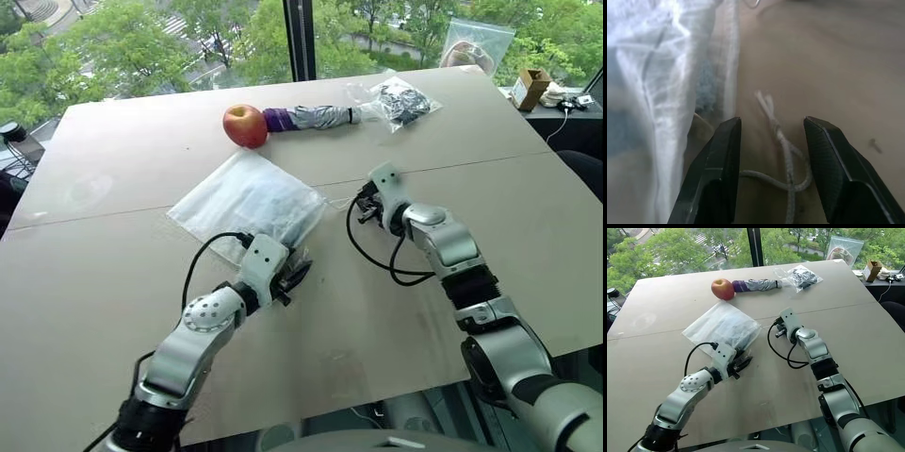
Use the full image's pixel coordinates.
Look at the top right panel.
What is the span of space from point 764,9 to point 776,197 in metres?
0.16

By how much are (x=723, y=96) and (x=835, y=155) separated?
7.4 cm

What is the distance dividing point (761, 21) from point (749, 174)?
0.442ft

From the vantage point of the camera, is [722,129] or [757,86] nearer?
[722,129]

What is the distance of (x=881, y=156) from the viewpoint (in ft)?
0.30

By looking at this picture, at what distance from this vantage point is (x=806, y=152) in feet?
0.32

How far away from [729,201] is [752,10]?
6.52 inches

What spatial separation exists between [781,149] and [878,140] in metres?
0.05

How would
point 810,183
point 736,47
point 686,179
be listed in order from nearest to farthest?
point 686,179
point 810,183
point 736,47

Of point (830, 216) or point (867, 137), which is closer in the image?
point (830, 216)

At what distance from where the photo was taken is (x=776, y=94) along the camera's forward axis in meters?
0.12

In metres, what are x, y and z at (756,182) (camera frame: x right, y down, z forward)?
(0.000, 0.036, 0.094)

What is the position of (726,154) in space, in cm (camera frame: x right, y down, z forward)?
(-1.1, 1.5, 6.6)

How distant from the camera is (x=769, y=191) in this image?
90mm

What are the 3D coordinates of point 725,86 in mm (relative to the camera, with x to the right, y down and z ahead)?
(-19, -16, 118)

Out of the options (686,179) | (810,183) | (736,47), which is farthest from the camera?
(736,47)

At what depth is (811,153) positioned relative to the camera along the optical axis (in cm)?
8.9

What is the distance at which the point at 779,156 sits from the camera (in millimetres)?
97

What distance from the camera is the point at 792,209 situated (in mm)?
84

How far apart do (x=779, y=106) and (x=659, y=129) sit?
0.07 m

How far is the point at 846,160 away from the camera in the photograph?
6.4 cm

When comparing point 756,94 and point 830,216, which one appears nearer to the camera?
point 830,216

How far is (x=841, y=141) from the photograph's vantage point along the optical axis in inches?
2.80
